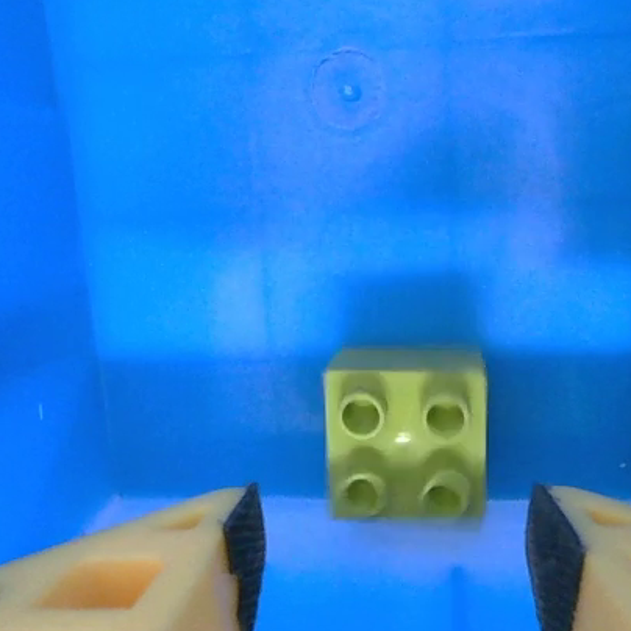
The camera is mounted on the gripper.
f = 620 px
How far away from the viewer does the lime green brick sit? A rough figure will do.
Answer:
0.12 m
